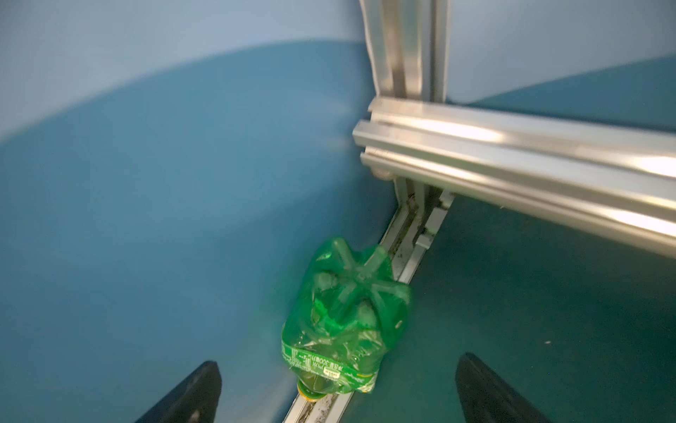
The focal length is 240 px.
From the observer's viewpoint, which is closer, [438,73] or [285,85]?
[285,85]

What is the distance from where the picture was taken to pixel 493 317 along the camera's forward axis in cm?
16.1

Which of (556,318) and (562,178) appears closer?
(562,178)

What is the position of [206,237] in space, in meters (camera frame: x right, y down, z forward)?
(-0.052, 0.003, 0.098)

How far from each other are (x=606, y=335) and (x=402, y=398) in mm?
127

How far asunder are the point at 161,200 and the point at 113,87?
0.031 metres

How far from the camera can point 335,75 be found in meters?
0.121

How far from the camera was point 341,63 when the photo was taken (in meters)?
0.121

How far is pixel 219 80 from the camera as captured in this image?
0.081 m

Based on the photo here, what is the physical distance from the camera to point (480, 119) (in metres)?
0.127

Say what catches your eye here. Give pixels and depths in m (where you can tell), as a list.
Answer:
- green bottle (343, 318)
- bench (548, 311): 0.153 m
- wall rail (406, 234)

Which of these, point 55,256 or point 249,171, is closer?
point 55,256

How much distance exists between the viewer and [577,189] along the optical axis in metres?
0.104

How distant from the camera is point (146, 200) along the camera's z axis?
3.04 inches

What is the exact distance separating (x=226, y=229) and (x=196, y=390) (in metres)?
0.056

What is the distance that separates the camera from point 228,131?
0.294 feet

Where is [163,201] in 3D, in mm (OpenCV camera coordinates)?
(-58, -9, 81)

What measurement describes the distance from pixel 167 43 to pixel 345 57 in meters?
0.083
